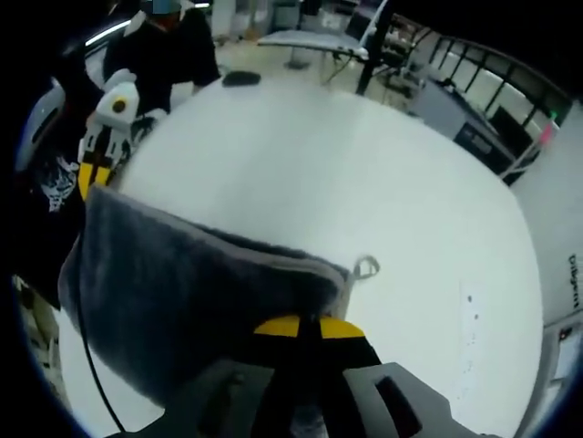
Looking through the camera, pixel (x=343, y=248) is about 0.200 meters away.
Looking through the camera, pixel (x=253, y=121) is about 0.285 meters away.
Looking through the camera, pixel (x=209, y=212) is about 0.196 meters away.
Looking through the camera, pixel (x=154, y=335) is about 0.111 meters away.
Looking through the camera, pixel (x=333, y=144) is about 0.280 meters away.
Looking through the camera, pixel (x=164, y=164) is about 0.218 meters away.
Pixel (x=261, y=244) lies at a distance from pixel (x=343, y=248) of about 0.085 meters.
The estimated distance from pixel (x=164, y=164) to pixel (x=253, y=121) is 0.163 meters.
